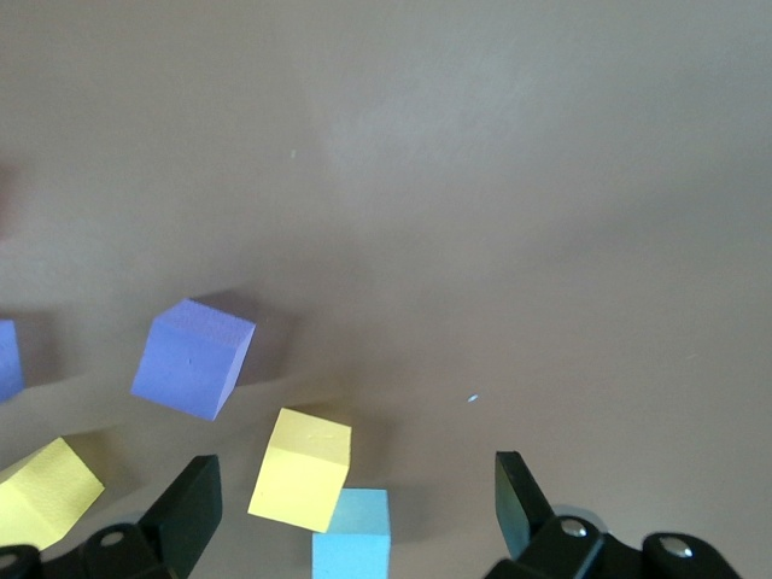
The side-to-side move that centers the gripper on the blue block near (352, 532) is 16 mm to the left.
The end effector points straight at the yellow block near (302, 471) after shifting 52 mm to the left and 94 mm down.
Laterally, the purple block near (192, 357) lies away from the gripper tips by 124 mm to the left.
Measured along the approach axis, the fingertips are short of the blue block near (352, 532) by 186 mm.
In the gripper's forward direction, the gap from the tips to the purple block near (192, 357) measures 160 mm.
In the gripper's forward direction, the gap from the tips to the yellow block near (302, 471) measures 172 mm.
